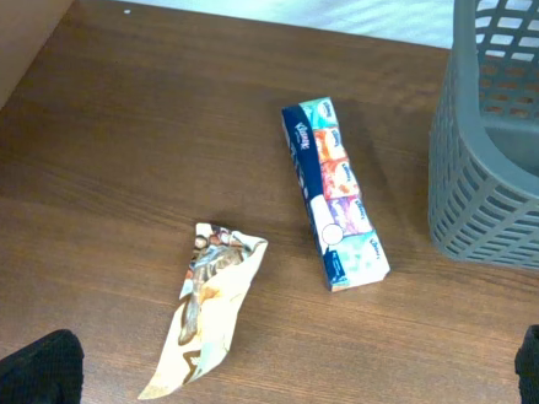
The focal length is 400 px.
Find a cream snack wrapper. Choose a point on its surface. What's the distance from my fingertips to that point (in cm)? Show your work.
Where the fingertips would meet: at (315, 352), depth ≈ 9.5 cm
Cream snack wrapper: at (228, 252), depth ≈ 47.9 cm
Forward = object depth − fingertip depth = 47.9 − 9.5 = 38.4 cm
Right of the fingertips ≈ -10.8 cm
Down from the fingertips ≈ 1.6 cm
Straight-line distance = √(forward² + right² + down²) = √(38.4² + (-10.8)² + 1.6²) = 39.9 cm
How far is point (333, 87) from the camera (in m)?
0.66
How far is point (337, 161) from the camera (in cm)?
52.9
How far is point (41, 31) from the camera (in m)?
0.68
